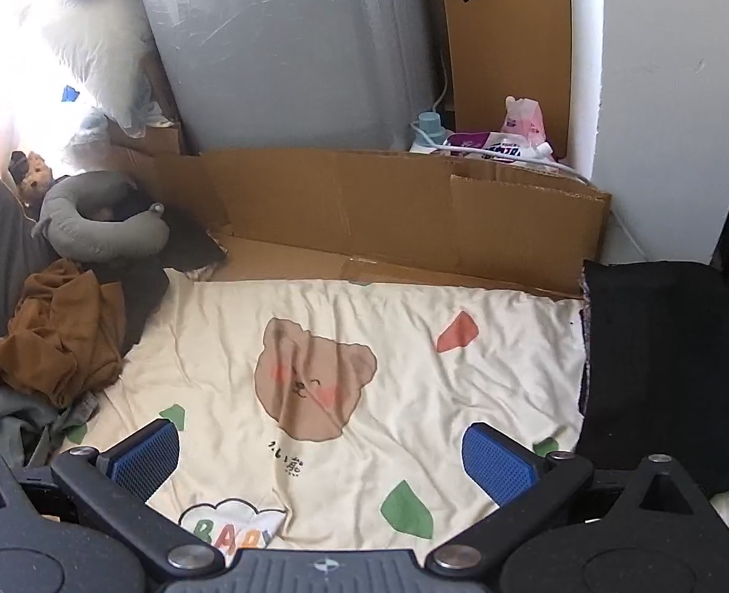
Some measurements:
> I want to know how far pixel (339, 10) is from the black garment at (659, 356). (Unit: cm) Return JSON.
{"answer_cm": 68}
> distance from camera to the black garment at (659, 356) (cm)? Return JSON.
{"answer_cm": 50}
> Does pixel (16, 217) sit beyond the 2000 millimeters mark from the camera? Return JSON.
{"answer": false}
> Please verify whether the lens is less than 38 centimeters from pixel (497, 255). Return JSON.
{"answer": false}
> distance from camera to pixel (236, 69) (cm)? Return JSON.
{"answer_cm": 74}
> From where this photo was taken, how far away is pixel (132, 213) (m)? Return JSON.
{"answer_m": 0.94}
